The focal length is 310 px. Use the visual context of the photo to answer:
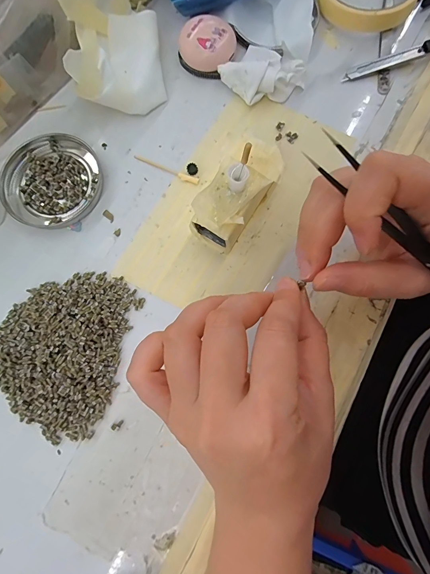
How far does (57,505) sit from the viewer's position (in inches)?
8.79

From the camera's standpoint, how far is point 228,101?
0.862 ft

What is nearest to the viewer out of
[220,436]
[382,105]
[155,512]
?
[220,436]

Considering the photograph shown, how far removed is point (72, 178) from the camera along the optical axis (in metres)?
0.259

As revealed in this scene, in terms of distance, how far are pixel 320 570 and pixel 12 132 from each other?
632mm

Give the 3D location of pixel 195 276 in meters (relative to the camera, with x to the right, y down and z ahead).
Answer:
(-0.014, -0.009, 0.242)

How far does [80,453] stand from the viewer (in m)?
0.226

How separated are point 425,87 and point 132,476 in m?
0.384

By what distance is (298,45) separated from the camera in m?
0.260

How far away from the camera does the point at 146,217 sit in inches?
9.92

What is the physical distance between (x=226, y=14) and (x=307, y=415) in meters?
0.335

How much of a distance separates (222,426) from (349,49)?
12.93 inches

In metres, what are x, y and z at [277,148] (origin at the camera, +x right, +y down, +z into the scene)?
(0.045, -0.100, 0.218)

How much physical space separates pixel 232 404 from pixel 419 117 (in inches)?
10.98

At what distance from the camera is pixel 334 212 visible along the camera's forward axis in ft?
0.488

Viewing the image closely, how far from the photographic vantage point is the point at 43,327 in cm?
23.8

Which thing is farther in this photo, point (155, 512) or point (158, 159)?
point (158, 159)

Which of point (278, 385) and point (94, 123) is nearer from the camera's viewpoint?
point (278, 385)

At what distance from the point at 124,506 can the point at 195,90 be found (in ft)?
1.071

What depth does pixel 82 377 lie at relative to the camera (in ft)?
0.747

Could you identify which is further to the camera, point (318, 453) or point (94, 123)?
point (94, 123)

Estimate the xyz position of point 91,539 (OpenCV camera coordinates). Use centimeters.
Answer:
(-8.0, 16.4, 21.8)

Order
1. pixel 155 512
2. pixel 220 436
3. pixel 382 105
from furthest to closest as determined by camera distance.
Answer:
1. pixel 382 105
2. pixel 155 512
3. pixel 220 436
